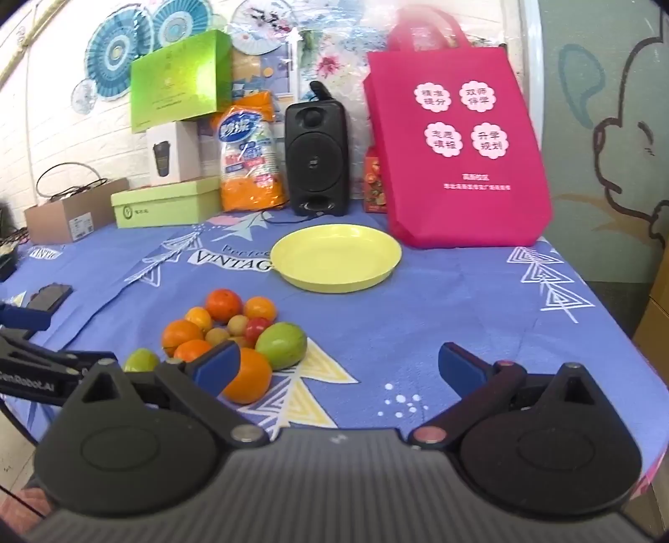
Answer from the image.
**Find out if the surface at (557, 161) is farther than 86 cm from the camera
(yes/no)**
No

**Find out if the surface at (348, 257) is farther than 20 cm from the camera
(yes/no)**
Yes

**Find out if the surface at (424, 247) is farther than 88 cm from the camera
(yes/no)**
No

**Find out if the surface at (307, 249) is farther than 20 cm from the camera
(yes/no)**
Yes

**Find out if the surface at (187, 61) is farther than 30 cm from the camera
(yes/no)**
Yes

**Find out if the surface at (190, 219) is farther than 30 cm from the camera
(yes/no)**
Yes

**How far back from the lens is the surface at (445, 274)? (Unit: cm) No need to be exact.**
40 cm

